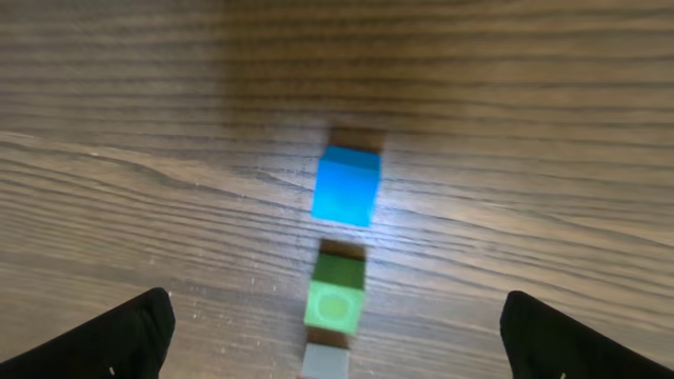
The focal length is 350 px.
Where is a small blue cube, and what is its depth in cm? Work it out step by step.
Pixel: (348, 178)
Opposite edges: (317, 180), (376, 191)
Size in pixels = √((376 - 317)² + (191 - 180)²) = 60 px
Actual size ≈ 2.5 cm
Distance = focal length · actual size / size in pixels = 350 · 2.5 / 60 = 14.6 cm
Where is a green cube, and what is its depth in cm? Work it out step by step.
Pixel: (335, 300)
Opposite edges: (329, 330), (343, 258)
Size in pixels = √((343 - 329)² + (330 - 258)²) = 73 px
Actual size ≈ 3.5 cm
Distance = focal length · actual size / size in pixels = 350 · 3.5 / 73 = 16.8 cm
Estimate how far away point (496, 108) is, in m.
0.15
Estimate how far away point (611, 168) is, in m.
0.16
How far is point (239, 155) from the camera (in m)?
0.17
